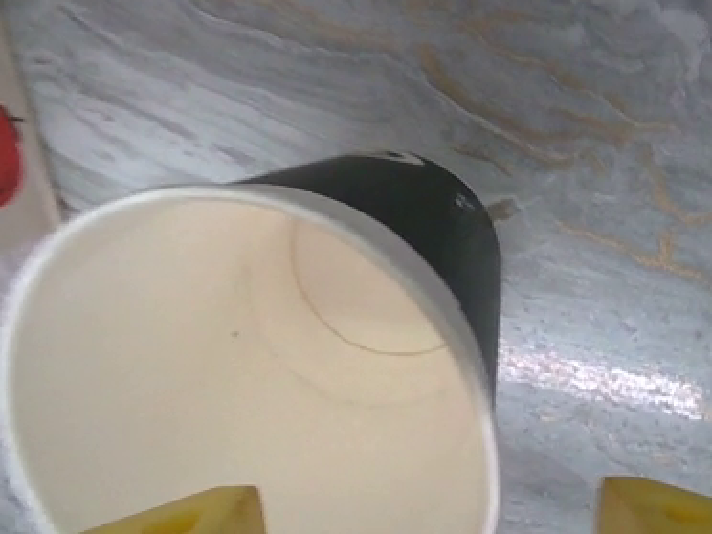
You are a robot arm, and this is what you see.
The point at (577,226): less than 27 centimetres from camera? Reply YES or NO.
YES.
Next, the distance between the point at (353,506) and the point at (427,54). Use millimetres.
Around 118 millimetres.
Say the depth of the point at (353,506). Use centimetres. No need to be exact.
Around 16 centimetres.
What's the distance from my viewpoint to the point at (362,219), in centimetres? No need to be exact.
Around 11 centimetres.
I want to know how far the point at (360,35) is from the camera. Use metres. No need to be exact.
Around 0.21 metres.
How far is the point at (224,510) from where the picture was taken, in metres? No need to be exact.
Around 0.08 metres.
